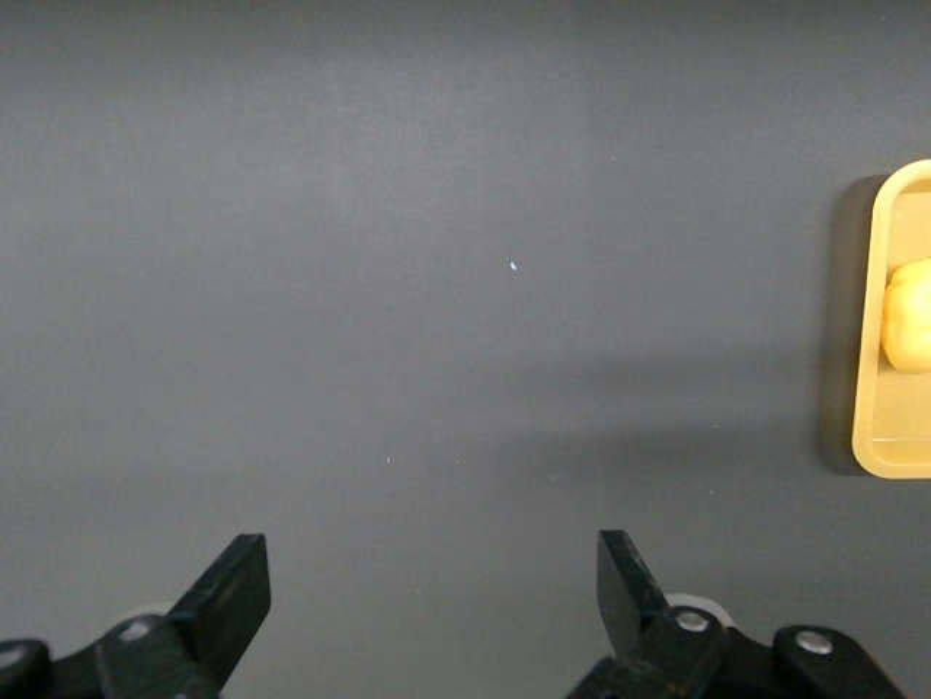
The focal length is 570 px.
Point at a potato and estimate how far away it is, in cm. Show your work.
Location: (909, 316)
Opposite edges: (905, 264), (905, 372)
Size in the image = 372 − 264 = 108 px
Real size ≈ 8.8 cm
Depth = focal length × real size ÷ size in the image = 570 × 8.8 ÷ 108 = 46.4 cm
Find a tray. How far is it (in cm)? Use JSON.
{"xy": [890, 436], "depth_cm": 49.8}
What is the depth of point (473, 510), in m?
0.551
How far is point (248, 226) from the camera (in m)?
0.511
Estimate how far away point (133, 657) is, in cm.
9.7
